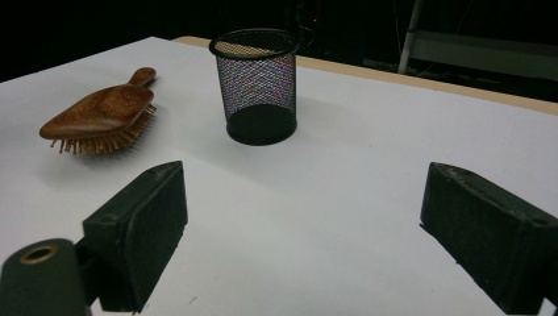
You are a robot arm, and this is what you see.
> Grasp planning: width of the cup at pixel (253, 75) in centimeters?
Roughly 8 centimeters.
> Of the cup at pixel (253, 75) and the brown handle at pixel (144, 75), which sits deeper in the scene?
The brown handle.
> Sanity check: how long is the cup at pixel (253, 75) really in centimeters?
Roughly 13 centimeters.
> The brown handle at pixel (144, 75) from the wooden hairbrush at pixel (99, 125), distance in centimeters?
Roughly 19 centimeters.
